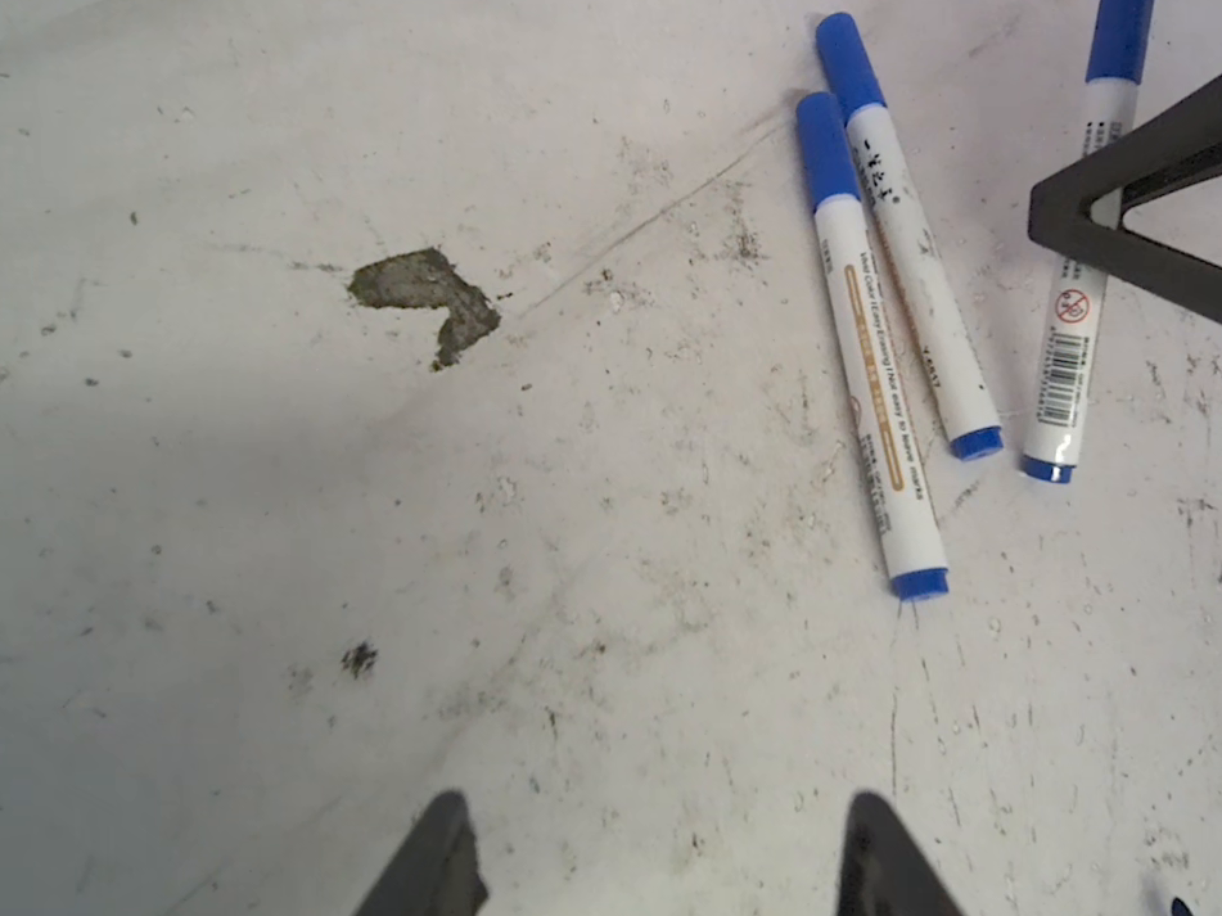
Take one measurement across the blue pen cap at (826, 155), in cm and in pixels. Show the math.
Real size: about 3.2 cm
Endpoints: (812, 95), (836, 196)
Apparent size = sqrt((836 - 812)^2 + (196 - 95)^2) = 104 px
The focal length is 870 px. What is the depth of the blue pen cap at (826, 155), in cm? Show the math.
Distance from the camera = focal length * real size / apparent size = 870 * 3.2 / 104 = 26.8 cm
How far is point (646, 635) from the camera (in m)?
0.186
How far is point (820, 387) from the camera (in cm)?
23.2
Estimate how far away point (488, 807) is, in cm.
16.1
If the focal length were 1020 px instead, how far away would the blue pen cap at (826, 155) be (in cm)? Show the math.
Distance from the camera = focal length * real size / apparent size = 1020 * 3.2 / 104 = 31.4 cm
